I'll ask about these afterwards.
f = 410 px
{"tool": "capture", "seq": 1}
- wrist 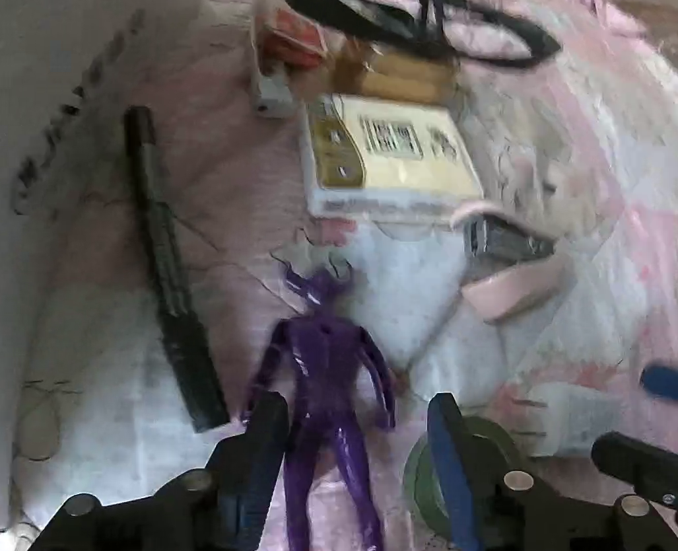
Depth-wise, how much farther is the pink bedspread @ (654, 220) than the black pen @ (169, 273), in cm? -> 12.5cm.
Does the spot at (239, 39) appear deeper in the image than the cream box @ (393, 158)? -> Yes.
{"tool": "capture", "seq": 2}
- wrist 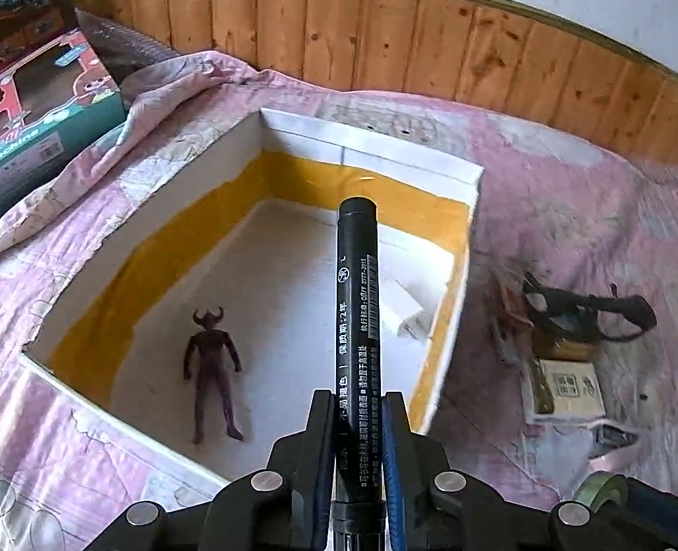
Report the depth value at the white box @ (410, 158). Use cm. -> 35.2cm.
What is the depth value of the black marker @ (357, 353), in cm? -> 12.1cm.
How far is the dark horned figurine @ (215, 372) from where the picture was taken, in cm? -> 31.2cm.
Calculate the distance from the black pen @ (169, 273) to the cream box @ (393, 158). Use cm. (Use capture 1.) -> 10.2cm.
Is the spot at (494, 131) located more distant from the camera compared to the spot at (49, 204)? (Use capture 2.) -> Yes.
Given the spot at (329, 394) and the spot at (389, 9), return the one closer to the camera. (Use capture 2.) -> The spot at (329, 394).
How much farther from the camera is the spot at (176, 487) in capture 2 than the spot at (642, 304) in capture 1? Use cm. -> 3.6cm.
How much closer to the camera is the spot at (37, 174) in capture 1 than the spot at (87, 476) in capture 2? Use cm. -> 14.3cm.
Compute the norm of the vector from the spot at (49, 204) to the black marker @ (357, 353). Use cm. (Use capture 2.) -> 49.5cm.
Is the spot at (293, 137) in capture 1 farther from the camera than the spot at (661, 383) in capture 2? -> No.
